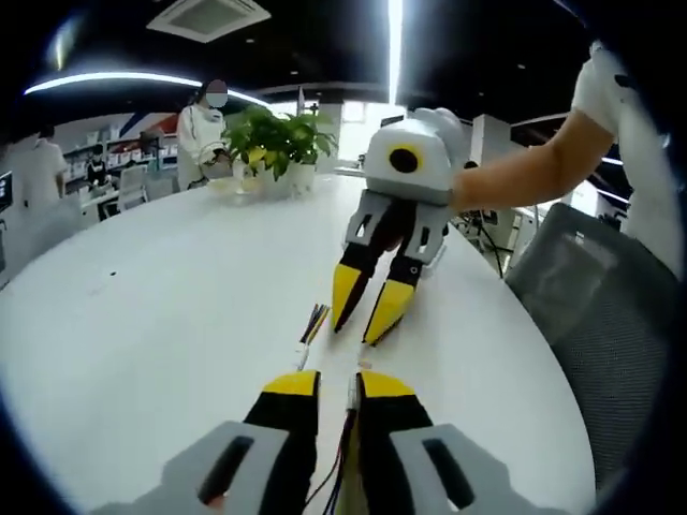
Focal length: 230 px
closer to viewer the spot at column 466, row 268 vs the spot at column 495, row 384	The spot at column 495, row 384.
closer to viewer the spot at column 404, row 382 vs the spot at column 444, row 298	The spot at column 404, row 382.
closer to viewer the spot at column 316, row 308 vs the spot at column 480, row 436	The spot at column 480, row 436.
